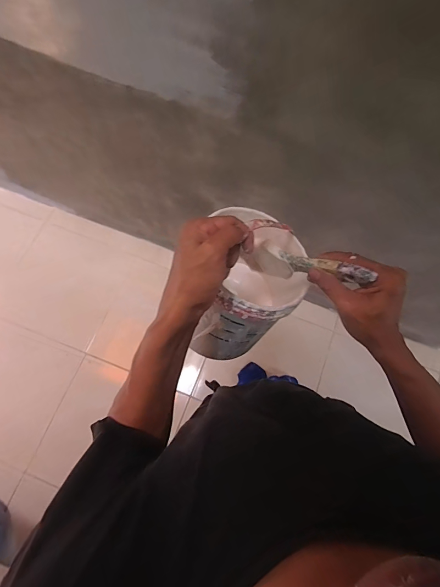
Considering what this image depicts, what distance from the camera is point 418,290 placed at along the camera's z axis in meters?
1.310

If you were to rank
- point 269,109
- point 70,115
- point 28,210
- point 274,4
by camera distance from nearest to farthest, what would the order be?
point 274,4 < point 269,109 < point 70,115 < point 28,210

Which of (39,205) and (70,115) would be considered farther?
(39,205)

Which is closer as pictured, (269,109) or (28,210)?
(269,109)

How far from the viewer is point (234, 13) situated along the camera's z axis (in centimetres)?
49.9

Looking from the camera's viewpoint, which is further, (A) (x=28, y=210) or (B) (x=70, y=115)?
(A) (x=28, y=210)

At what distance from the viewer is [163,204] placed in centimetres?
116.6

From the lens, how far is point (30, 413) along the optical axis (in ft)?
4.505

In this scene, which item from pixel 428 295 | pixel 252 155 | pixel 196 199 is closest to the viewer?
pixel 252 155

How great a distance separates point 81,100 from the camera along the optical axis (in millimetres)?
797

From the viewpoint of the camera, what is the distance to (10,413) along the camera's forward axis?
1.373m

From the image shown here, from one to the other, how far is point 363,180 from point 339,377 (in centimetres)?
79.8

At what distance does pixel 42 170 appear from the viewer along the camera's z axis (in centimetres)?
128.8

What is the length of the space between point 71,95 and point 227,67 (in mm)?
440

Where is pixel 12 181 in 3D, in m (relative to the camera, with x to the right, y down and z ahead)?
(-0.939, -0.512, 1.485)

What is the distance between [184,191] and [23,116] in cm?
54.7

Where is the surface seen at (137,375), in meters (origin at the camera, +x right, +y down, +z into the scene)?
(-0.090, 0.089, 0.363)

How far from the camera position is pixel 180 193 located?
3.429 ft

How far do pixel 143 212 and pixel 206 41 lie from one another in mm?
786

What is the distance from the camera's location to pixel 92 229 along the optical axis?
151.6 centimetres

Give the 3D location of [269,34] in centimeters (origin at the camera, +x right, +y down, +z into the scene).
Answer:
(7.9, -41.6, 50.9)

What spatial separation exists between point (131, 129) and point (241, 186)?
0.317m

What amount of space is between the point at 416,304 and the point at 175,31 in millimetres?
1336
